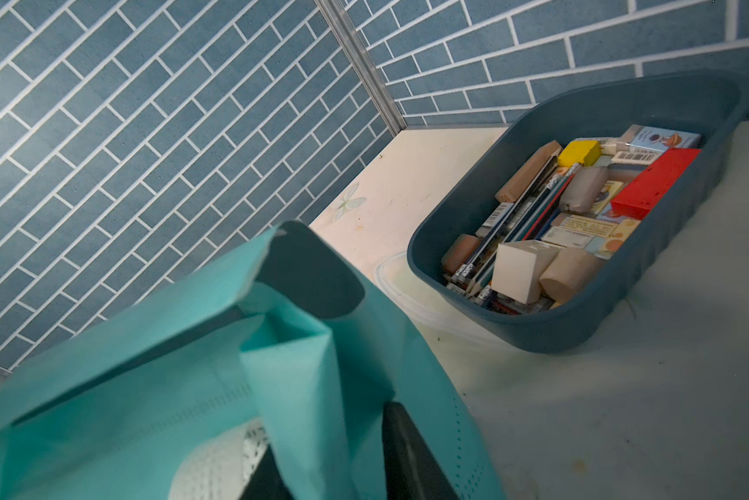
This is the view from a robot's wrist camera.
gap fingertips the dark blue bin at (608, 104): 37.0 centimeters
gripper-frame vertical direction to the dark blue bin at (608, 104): up
